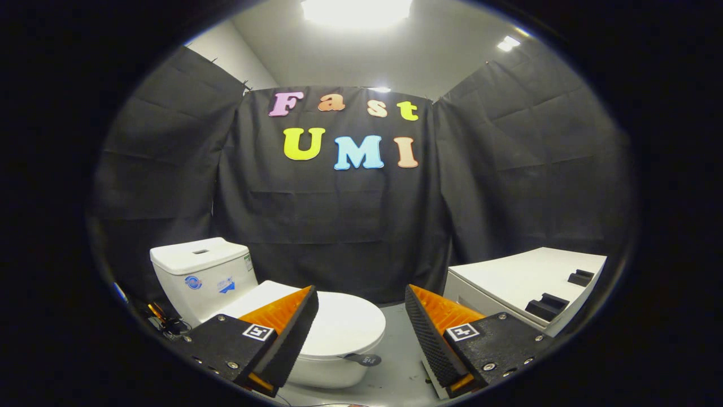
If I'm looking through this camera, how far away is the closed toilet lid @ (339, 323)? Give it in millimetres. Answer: 375
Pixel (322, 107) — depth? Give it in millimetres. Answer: 1293
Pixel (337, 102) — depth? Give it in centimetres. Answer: 132.7
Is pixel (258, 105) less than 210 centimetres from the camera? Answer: yes
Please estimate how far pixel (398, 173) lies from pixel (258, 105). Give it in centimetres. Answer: 137.0
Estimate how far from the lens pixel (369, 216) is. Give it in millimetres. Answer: 1267
